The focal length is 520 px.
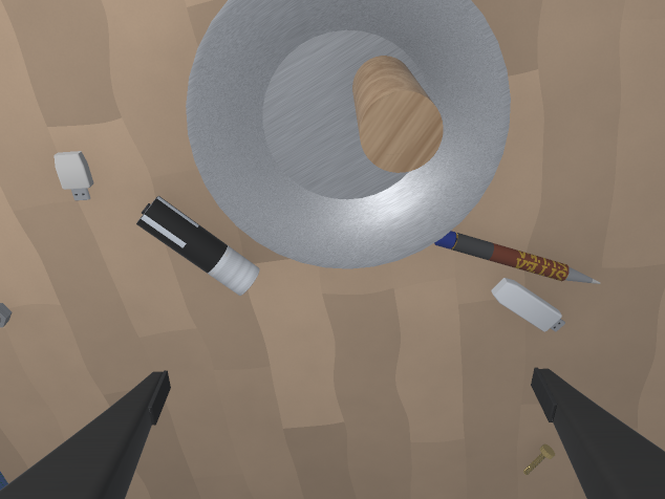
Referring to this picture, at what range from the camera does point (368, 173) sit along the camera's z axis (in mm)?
260

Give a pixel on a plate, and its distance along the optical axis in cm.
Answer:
[306,130], 25.0 cm

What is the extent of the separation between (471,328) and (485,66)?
15.4 centimetres

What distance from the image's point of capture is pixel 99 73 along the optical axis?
0.242m

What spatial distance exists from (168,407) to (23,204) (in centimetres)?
15.4

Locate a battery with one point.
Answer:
(198, 245)

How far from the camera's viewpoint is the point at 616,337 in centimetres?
31.4

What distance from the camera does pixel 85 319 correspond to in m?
0.308

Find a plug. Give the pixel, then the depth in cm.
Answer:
(528, 305), 29.4 cm

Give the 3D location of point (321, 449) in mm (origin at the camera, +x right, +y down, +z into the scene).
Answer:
(-8, 138, 361)

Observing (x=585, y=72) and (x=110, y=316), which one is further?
(x=110, y=316)

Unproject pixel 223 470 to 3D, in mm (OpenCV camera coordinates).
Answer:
(-77, 157, 371)

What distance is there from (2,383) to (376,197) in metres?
0.265

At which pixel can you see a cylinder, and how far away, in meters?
(394,115), 0.172 meters

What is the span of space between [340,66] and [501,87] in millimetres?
71

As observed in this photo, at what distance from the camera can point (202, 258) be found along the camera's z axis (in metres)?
0.267

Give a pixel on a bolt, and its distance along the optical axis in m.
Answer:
(544, 453), 0.351 m

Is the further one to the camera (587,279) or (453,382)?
(453,382)

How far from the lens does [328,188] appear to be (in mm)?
264

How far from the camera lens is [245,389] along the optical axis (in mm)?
334

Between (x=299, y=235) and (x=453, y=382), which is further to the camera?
(x=453, y=382)

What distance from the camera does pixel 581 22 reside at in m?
0.231

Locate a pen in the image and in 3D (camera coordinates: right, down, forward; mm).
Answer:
(512, 258), at (96, 5, 277)
